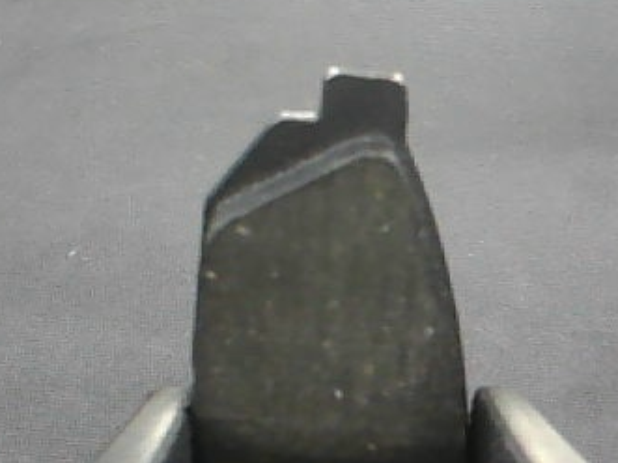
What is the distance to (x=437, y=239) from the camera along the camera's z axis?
11.9 cm

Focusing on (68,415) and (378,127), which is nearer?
(378,127)

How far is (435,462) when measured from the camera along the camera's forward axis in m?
0.119

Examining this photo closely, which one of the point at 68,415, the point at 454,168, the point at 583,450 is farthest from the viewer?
the point at 454,168

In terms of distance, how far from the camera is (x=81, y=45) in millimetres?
794

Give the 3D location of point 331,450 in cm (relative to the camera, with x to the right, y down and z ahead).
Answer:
(0.3, 2.8, 11.8)

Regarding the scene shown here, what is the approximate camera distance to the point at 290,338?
0.384 feet

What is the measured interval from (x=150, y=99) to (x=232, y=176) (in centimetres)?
60.9

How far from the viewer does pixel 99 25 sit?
0.827 m

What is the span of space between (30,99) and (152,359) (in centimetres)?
31.9

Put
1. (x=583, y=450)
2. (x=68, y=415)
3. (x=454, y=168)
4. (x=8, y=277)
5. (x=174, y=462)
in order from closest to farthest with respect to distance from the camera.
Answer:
(x=174, y=462)
(x=583, y=450)
(x=68, y=415)
(x=8, y=277)
(x=454, y=168)

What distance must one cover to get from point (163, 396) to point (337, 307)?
2.4 cm

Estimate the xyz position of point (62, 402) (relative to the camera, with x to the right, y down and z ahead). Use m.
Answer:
(-0.123, 0.086, 0.468)

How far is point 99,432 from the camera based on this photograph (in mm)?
451

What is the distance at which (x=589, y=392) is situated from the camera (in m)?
0.451

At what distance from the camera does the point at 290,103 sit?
2.233ft

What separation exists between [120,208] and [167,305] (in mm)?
105

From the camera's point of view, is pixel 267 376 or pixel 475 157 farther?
pixel 475 157

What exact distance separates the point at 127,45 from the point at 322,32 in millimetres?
166

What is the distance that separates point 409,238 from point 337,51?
0.664 metres

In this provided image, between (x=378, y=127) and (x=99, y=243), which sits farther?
(x=99, y=243)

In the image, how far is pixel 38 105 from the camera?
2.344ft

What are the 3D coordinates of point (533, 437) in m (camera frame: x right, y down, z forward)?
(0.025, 0.023, 0.104)
